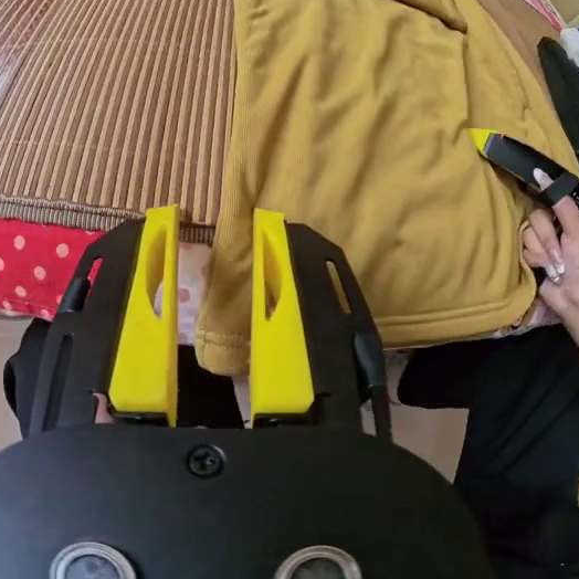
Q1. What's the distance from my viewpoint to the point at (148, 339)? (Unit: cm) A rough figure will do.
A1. Somewhere near 7 cm.

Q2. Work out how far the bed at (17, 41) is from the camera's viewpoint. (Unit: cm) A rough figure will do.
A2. The camera is 13 cm from the bed at (17, 41).

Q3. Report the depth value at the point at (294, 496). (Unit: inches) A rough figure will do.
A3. 2 in or so.

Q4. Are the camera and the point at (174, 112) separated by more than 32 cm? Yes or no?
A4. No

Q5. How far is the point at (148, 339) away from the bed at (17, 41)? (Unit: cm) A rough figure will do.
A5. About 27 cm, straight-line.

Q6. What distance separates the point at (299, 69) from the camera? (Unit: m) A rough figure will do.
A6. It's roughly 0.17 m from the lens.

